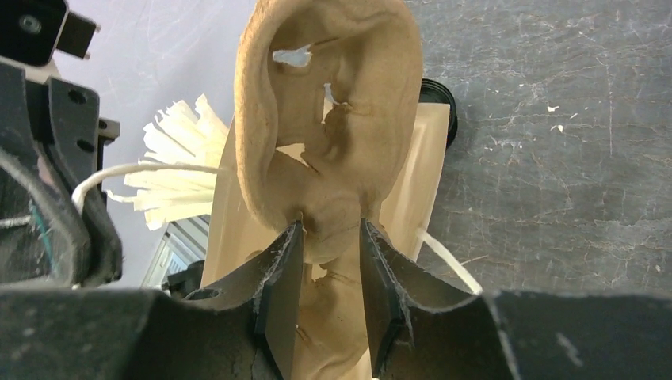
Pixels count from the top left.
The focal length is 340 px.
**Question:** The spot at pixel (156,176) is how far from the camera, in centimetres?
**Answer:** ~40.3 cm.

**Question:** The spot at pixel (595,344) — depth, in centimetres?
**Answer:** ~3.0 cm.

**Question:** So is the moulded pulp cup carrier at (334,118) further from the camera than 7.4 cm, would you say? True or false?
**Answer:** True.

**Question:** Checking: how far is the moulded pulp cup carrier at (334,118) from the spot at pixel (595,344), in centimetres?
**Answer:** ~15.0 cm.

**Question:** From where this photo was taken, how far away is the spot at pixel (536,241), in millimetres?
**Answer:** ~358 mm.

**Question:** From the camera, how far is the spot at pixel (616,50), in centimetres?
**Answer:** ~35.9 cm.

